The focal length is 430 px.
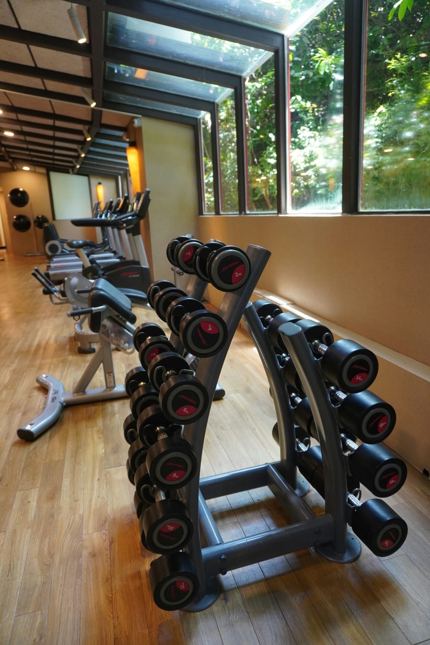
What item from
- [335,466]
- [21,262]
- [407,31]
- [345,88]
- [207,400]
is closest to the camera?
[207,400]

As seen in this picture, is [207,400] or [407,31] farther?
[407,31]

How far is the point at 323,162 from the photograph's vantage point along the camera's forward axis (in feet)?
9.10

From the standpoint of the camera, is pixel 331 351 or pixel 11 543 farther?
pixel 11 543

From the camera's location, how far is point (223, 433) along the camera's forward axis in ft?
7.48

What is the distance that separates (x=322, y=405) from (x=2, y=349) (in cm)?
338

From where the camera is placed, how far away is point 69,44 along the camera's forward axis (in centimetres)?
372

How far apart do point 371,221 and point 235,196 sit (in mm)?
2753

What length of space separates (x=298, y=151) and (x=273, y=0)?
94cm

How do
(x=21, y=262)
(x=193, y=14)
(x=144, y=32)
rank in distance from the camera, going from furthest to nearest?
(x=21, y=262)
(x=144, y=32)
(x=193, y=14)

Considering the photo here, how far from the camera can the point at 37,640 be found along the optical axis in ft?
3.98

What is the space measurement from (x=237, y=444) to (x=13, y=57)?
449cm

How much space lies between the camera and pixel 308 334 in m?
1.31

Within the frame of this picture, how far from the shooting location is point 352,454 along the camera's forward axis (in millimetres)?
1336

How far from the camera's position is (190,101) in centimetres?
494

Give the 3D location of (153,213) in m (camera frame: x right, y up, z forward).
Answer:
(-0.81, 1.44, 5.65)

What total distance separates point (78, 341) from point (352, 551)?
8.96 ft

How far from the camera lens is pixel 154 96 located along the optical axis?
15.9 feet

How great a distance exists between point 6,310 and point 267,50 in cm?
417

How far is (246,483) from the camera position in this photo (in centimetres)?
168

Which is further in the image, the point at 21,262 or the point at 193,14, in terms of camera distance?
the point at 21,262

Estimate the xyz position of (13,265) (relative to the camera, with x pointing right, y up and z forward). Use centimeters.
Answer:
(-485, 138, 1034)

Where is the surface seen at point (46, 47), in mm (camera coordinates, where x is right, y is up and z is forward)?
(-1443, 2355, 3670)
